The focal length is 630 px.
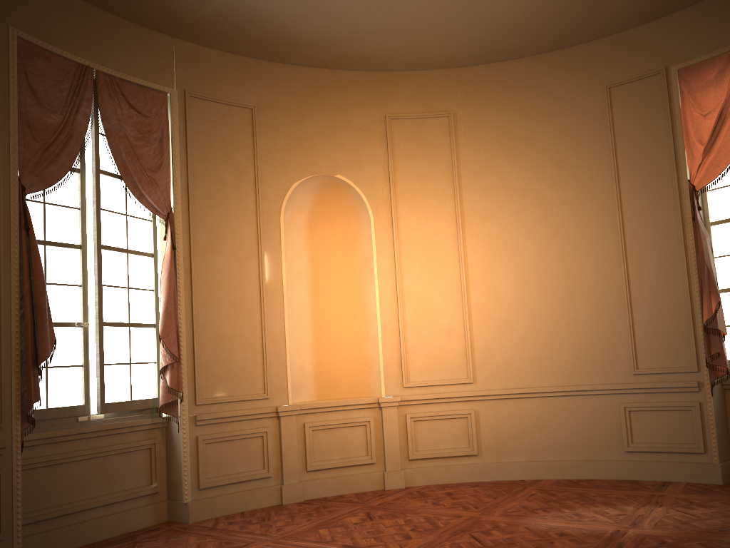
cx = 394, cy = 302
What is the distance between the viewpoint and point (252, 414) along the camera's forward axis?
18.8ft

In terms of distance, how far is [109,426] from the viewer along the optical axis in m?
5.04

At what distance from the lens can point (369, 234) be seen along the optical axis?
6492 mm

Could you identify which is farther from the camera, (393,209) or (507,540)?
(393,209)

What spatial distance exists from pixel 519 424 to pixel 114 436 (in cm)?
369

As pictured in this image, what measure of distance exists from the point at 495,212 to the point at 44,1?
426cm

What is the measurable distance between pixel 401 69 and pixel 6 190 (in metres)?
3.94

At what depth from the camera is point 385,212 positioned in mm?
6477

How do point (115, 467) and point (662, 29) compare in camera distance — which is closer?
point (115, 467)

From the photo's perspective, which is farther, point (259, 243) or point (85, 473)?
point (259, 243)

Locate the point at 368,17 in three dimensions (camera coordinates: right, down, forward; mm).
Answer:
(-223, -2521, 5582)

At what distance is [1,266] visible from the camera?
4.23m

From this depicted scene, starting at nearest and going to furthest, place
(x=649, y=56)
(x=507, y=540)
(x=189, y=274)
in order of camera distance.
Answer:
(x=507, y=540) < (x=189, y=274) < (x=649, y=56)

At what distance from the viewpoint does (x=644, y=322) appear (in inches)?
232

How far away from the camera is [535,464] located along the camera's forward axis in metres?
6.17

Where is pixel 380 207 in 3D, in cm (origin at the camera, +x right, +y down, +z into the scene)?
(-14, -97, 647)

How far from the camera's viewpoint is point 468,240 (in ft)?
21.3

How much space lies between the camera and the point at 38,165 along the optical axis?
4.56 meters

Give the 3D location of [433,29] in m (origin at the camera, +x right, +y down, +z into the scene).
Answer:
(0.37, -2.53, 5.86)

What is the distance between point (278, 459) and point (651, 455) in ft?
11.3

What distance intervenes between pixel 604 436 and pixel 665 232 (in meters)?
1.99

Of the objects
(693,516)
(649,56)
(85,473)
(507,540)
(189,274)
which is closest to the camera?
(507,540)

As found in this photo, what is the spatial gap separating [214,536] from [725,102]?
5.53 meters
